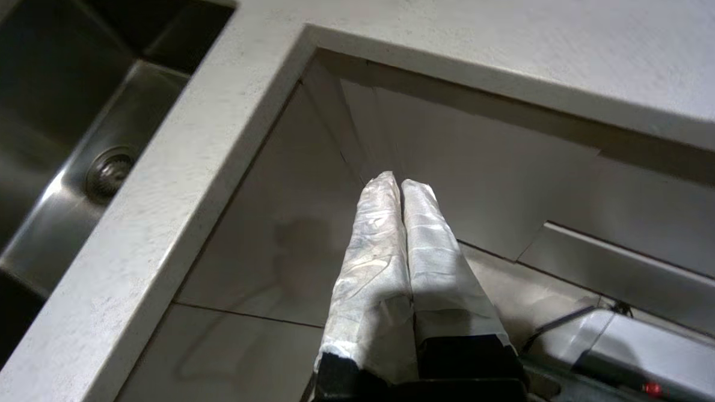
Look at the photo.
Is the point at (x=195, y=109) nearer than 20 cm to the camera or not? No.
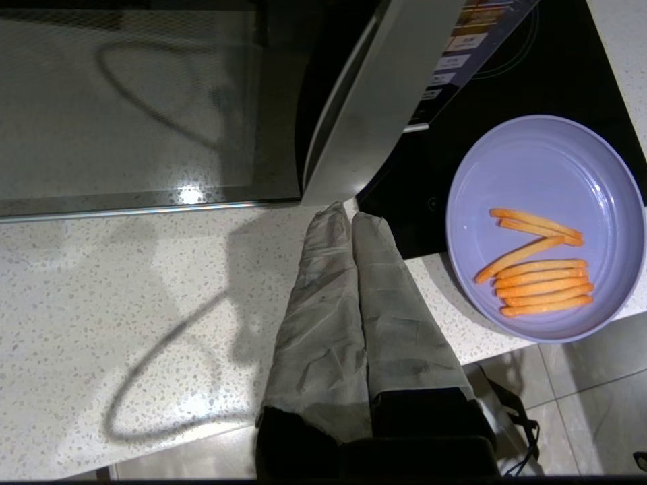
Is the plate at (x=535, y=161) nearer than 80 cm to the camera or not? Yes.
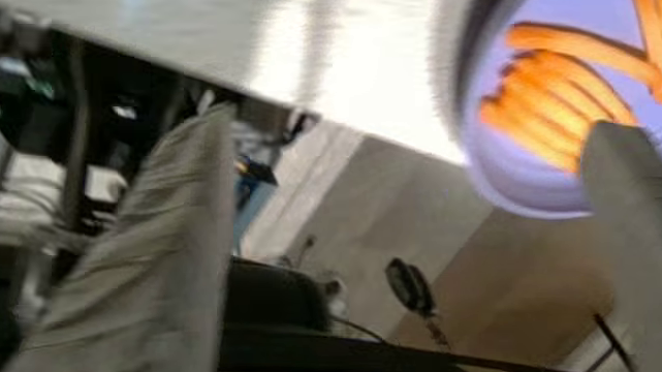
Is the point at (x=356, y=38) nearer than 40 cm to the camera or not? Yes.
